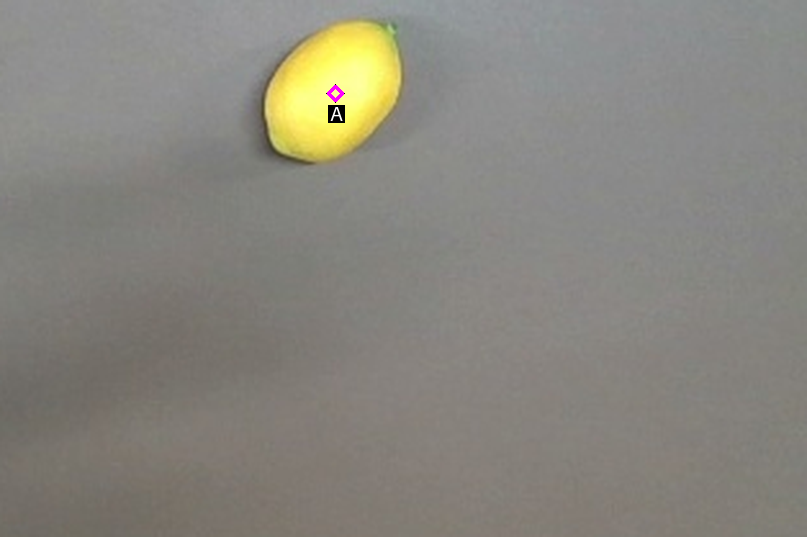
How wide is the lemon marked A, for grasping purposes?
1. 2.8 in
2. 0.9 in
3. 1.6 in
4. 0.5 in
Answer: 1. 2.8 in
